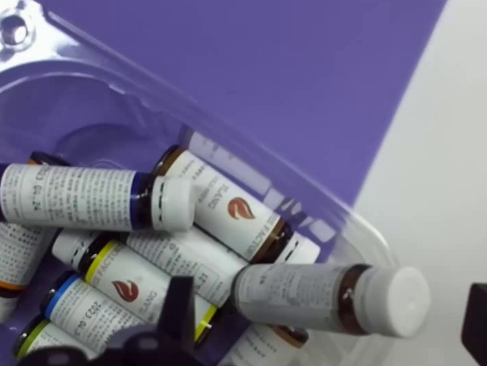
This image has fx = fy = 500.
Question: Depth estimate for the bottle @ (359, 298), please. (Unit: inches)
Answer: 6.3

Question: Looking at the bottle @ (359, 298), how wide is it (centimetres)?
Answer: 2.3

